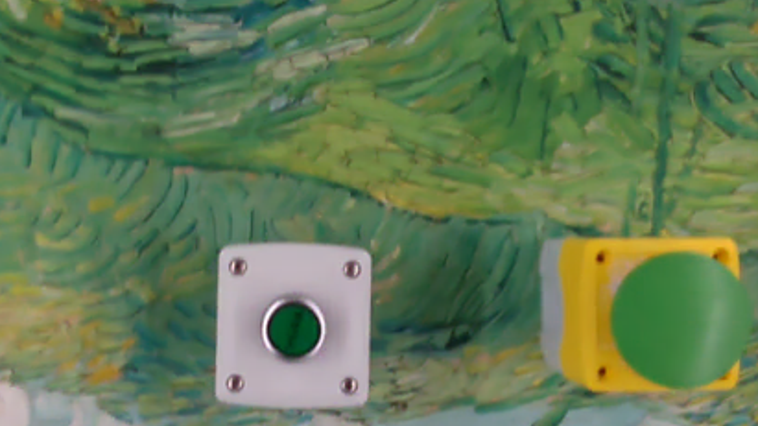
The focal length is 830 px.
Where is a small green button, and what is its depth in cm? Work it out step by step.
Pixel: (294, 319)
Opposite edges: (266, 329), (321, 329)
Apparent span = 321 - 266 = 55 px
Physical span ≈ 2.5 cm
Distance = focal length * physical span / apparent span = 830 * 2.5 / 55 = 37.7 cm
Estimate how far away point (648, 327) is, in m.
0.37
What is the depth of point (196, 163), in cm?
45.2
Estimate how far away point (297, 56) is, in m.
0.45
